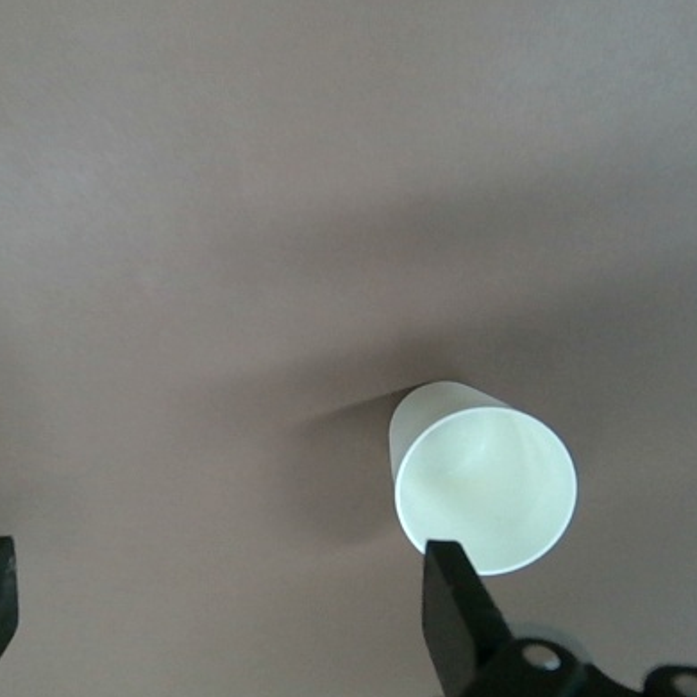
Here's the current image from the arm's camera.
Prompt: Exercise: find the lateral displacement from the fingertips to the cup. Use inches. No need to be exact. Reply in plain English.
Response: Something like 5 inches to the right.

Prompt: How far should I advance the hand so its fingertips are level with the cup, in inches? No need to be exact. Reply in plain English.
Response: About 8 inches, forward only.

